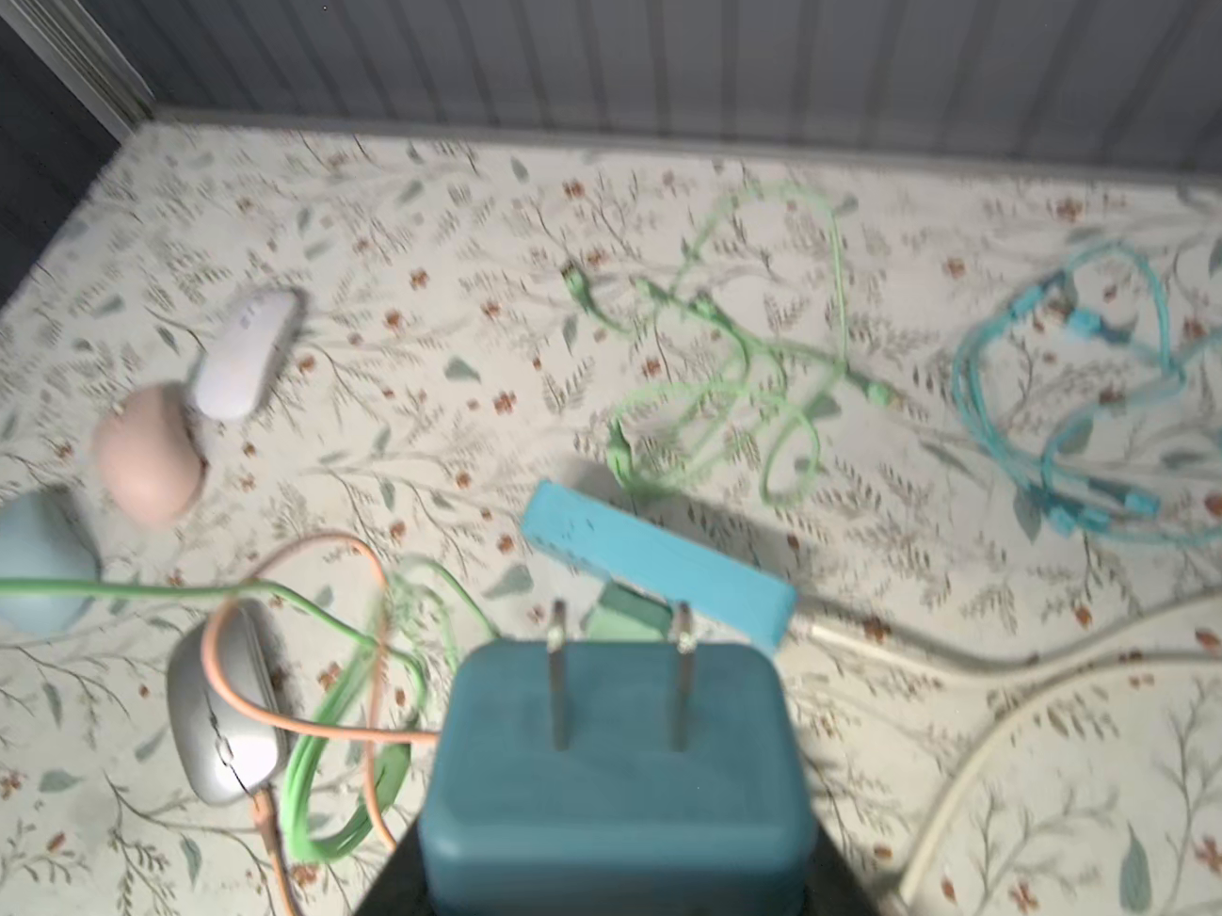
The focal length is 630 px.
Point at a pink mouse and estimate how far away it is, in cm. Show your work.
Position in the image: (147, 458)
Endpoints: (128, 396), (170, 524)
Size in pixels = √((170 - 128)² + (524 - 396)²) = 135 px
Actual size ≈ 9.8 cm
Distance from the camera = focal length × actual size / size in pixels = 630 × 9.8 / 135 = 45.7 cm
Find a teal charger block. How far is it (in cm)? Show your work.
Position in the image: (618, 859)
Endpoints: (420, 834), (814, 838)
Size in pixels = √((814 - 420)² + (838 - 834)²) = 394 px
Actual size ≈ 4.2 cm
Distance from the camera = focal length × actual size / size in pixels = 630 × 4.2 / 394 = 6.7 cm
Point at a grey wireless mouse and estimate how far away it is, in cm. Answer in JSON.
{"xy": [229, 748], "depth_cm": 36.3}
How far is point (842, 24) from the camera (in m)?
0.44
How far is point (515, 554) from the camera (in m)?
0.41
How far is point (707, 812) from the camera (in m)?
0.07
